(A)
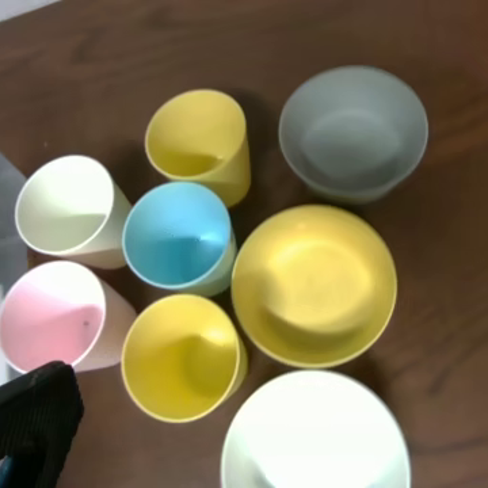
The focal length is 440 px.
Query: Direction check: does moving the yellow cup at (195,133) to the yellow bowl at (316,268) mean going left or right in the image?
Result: right
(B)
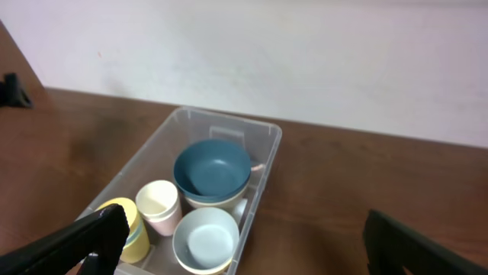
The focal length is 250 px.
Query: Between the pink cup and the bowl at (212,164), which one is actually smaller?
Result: pink cup
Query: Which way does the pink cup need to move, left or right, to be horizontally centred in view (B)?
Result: right
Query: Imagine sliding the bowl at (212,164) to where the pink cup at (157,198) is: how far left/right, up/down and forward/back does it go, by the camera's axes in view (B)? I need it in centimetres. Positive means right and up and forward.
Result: -9.2, -5.0, -13.5
